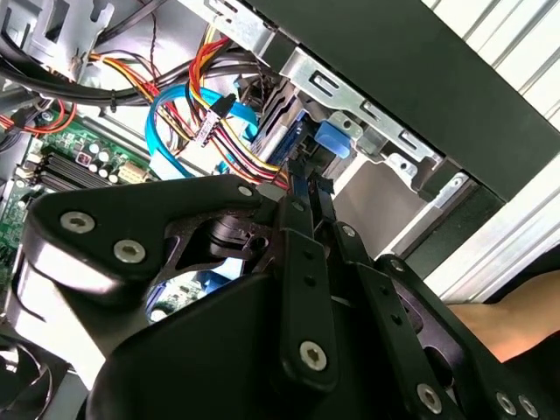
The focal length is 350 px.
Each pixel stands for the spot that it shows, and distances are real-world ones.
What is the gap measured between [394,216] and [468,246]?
0.783 ft

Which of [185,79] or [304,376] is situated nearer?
[304,376]

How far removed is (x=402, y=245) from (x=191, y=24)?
8.96 inches

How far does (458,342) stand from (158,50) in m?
0.28

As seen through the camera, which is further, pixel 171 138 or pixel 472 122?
pixel 171 138

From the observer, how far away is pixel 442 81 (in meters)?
0.14

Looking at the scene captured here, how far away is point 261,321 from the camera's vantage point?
7.6 centimetres

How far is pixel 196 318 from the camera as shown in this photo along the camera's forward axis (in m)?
0.07

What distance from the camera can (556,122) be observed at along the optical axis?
32.6cm

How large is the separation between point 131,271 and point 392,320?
6.0 centimetres

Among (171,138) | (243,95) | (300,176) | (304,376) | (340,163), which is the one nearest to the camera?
(304,376)

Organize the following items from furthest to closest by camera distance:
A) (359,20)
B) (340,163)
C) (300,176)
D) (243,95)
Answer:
(243,95) → (340,163) → (300,176) → (359,20)

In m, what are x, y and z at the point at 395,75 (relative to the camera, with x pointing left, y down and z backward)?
(-0.045, -0.051, -0.133)

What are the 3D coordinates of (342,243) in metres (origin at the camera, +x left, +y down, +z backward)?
(-0.022, 0.012, -0.118)

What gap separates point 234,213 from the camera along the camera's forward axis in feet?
0.34

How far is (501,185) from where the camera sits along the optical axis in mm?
157

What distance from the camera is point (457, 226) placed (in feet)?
0.55

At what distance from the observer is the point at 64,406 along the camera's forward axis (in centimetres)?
33.2

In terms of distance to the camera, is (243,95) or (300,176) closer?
(300,176)

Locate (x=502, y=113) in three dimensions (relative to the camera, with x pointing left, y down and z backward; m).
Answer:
(-0.093, -0.039, -0.142)

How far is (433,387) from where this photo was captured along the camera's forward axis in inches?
2.70

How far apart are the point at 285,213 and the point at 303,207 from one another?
0.01 metres

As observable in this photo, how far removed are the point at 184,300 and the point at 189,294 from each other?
0.01 m
